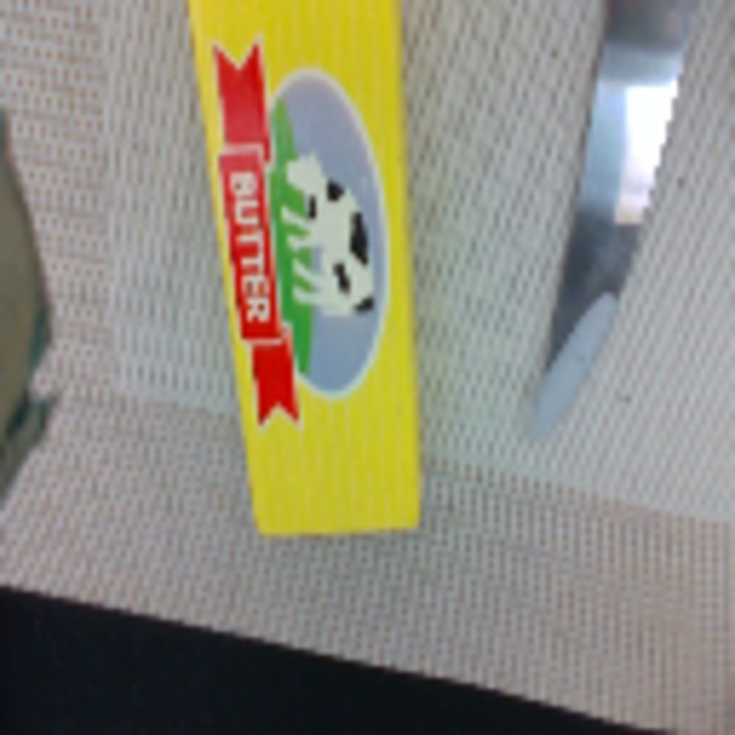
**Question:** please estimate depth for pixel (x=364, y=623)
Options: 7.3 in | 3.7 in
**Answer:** 7.3 in

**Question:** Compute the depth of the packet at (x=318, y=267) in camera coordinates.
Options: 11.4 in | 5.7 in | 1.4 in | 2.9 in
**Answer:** 5.7 in

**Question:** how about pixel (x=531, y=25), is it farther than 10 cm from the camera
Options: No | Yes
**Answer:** Yes

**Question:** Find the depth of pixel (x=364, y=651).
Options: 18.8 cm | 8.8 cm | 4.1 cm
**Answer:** 18.8 cm

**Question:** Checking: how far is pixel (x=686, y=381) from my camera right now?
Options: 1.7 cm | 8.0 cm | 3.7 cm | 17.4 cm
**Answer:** 17.4 cm

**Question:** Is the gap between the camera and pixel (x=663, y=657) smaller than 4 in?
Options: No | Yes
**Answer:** No

